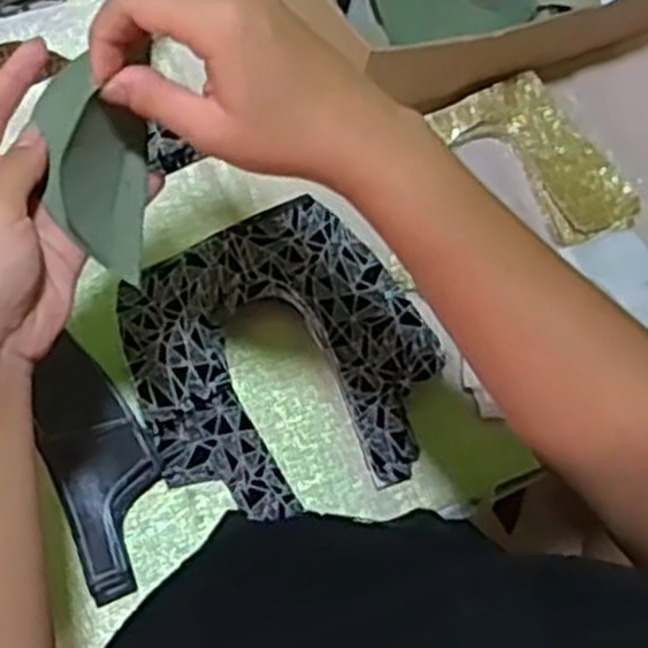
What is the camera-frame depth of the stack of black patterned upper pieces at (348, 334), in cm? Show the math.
Edges: (145, 429), (431, 327)
Actual size across the line of sight: about 19.8 cm
Size in the image = sqrt((431 - 145)^2 + (429 - 327)^2) = 304 px
Focal length: about 930 px
Depth = focal length * actual size / size in the image = 930 * 19.8 / 304 = 60.6 cm
